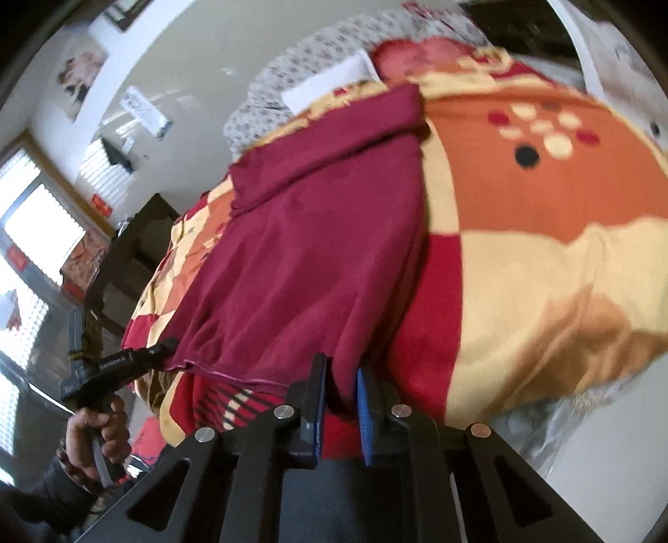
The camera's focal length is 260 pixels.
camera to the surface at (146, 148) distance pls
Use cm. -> 127.0 cm
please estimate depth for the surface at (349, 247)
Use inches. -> 7.8 in
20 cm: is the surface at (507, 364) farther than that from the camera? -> no
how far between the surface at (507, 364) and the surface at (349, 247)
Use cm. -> 14.0 cm
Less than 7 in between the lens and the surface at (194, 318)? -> no
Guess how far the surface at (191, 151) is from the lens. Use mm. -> 1338 mm
